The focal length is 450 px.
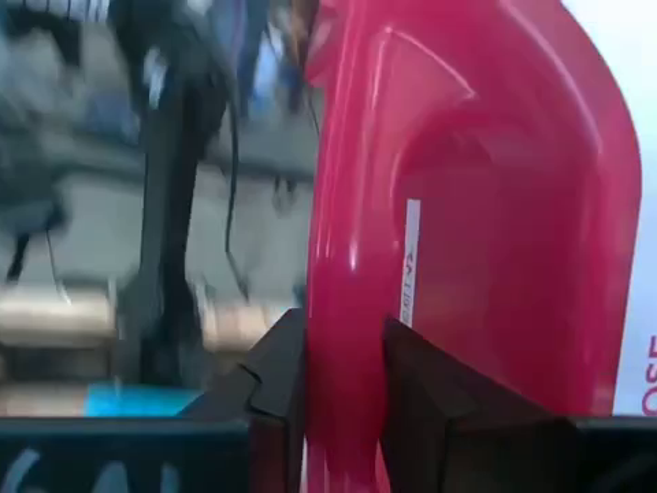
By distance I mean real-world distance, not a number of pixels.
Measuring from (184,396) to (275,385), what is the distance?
0.584 m

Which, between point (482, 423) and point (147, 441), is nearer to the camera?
point (147, 441)

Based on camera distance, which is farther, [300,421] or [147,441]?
[300,421]

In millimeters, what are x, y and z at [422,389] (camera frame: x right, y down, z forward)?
(14, 22, 69)

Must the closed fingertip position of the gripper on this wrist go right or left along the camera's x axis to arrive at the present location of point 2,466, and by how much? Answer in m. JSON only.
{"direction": "left", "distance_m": 0.029}

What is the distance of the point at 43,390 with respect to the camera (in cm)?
52.9

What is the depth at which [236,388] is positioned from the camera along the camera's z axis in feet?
0.216

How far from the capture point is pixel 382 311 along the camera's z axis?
0.095 m

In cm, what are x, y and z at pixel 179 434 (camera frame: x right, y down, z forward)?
(-1.2, 1.5, 3.4)

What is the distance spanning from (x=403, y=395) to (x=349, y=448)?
2.0 cm

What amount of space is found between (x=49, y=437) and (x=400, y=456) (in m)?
0.062

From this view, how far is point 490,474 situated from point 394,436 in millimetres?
34

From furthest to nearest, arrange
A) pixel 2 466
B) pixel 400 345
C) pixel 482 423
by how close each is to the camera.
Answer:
pixel 400 345
pixel 482 423
pixel 2 466

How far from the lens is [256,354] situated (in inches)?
3.10

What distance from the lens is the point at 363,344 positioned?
0.091 m

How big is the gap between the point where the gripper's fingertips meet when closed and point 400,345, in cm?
2.8

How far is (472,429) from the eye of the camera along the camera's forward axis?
0.056m

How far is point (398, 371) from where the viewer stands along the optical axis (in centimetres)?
7.9

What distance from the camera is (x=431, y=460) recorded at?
0.066m

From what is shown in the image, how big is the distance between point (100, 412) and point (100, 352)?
0.089 meters

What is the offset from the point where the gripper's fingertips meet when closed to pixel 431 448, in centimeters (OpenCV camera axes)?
(1.3, 1.0, -4.3)

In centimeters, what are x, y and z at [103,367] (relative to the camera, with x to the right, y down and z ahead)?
(-30.3, 16.3, 57.5)

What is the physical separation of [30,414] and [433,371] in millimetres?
594

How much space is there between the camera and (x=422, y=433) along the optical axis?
0.228 ft

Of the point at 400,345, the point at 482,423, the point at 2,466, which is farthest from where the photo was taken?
the point at 400,345

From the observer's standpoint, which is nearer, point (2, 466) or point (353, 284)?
point (2, 466)
